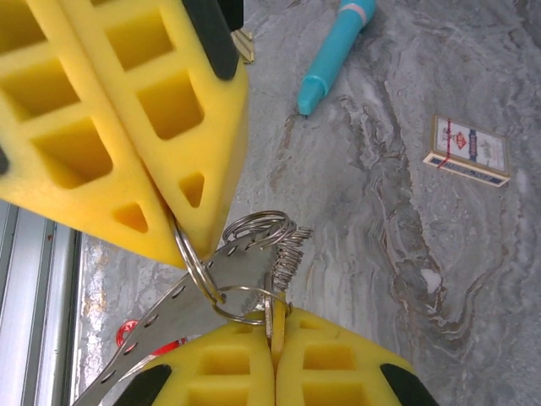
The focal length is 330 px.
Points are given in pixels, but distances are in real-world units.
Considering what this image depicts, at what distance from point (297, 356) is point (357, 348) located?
0.041 ft

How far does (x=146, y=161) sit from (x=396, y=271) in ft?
0.912

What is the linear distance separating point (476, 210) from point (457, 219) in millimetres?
27

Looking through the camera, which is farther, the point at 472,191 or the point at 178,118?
the point at 472,191

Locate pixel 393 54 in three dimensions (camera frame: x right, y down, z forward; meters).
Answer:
(0.164, -0.200, 0.440)

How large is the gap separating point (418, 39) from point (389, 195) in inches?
10.93

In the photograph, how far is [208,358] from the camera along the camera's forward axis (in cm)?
7.1

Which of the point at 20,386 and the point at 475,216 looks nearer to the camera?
the point at 20,386

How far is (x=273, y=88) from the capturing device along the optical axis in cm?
37.9

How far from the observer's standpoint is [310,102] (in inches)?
13.74

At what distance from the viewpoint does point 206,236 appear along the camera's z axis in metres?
0.066

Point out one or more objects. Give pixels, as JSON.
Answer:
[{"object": "keyring", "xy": [197, 271]}, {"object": "perforated metal strip", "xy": [169, 313]}]

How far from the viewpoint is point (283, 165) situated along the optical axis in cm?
33.1

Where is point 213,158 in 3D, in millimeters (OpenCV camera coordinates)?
(-11, -9, 63)

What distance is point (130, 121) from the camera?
2.30 inches

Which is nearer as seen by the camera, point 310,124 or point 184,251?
point 184,251

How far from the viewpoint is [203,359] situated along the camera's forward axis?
69 mm

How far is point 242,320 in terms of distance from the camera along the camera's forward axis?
8.3 cm
